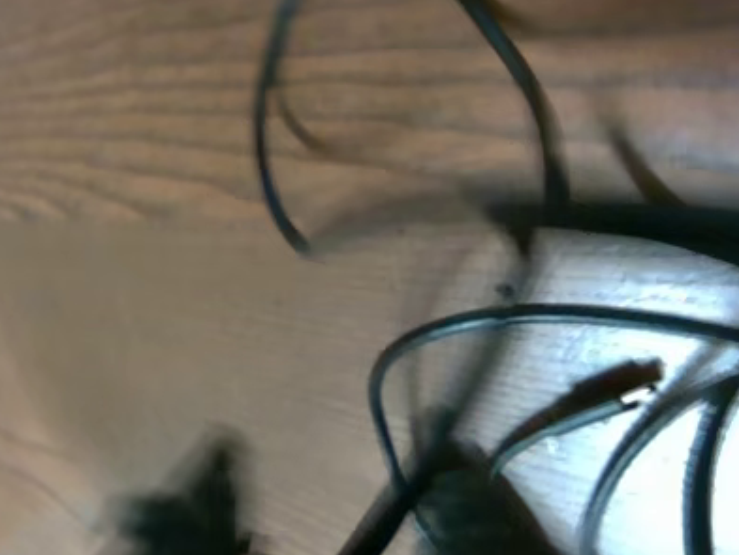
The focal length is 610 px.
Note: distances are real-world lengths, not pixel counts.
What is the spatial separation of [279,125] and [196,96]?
0.146 feet

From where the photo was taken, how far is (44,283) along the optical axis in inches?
14.57

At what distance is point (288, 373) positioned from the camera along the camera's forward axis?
0.847 feet

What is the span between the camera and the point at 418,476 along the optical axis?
0.766 feet

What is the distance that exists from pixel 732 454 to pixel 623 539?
0.151 ft

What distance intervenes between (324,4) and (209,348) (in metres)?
0.167

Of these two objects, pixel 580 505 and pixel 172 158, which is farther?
pixel 172 158

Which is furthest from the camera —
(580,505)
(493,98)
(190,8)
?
(190,8)

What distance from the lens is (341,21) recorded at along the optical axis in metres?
0.187

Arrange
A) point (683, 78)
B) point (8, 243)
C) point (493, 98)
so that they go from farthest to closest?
point (8, 243) → point (493, 98) → point (683, 78)

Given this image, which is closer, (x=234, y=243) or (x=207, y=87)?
(x=207, y=87)

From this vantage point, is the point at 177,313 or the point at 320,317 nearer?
the point at 320,317

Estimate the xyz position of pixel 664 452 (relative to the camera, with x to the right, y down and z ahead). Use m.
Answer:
(0.080, 0.048, 0.175)

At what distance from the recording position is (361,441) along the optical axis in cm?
24.5

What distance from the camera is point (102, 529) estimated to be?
1.473ft

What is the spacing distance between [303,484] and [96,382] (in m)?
0.172

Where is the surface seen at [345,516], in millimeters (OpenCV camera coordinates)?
(-11, 104, 268)

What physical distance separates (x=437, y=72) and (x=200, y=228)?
0.131 meters

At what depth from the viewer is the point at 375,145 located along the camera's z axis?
0.639 feet

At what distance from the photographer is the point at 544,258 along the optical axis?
175mm

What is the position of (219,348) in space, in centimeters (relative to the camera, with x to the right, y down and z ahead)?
(-7.1, 3.3, 28.1)

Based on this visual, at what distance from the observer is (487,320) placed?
19.3 cm

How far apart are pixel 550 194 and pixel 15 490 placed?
1.919 ft
